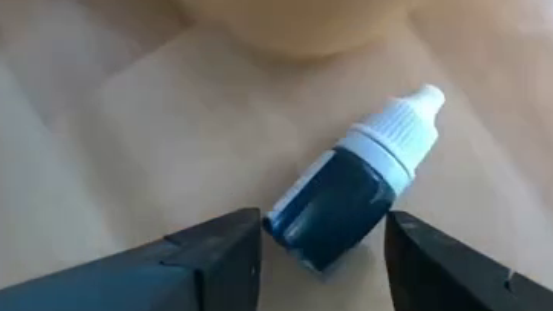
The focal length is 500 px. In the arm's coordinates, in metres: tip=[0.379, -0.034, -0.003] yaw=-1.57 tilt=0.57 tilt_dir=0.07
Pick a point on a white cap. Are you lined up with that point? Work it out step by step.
White cap: pixel (397, 134)
Spot straight below the gripper: (328, 228)
Error right in the picture ≈ 0.014 m
Error up in the picture ≈ 0.019 m
Picture right, in the arm's axes = (cos(yaw), sin(yaw)) = (cos(-1.57), sin(-1.57)) = (0.001, -1.000)
Picture up, in the arm's axes = (-sin(yaw), cos(yaw)) = (1.000, 0.001)
Move = error right × picture right + error up × picture up = 0.014 × (0.001, -1.000) + 0.019 × (1.000, 0.001) = (0.019, -0.014) m
New position = tip + move = (0.379, -0.034) + (0.019, -0.014) = (0.398, -0.048) m
Length of the move = √(0.019² + (-0.014)²) = 0.024 m
Lined up (within 0.02 m)? 0.024 ≥ 0.02, so no
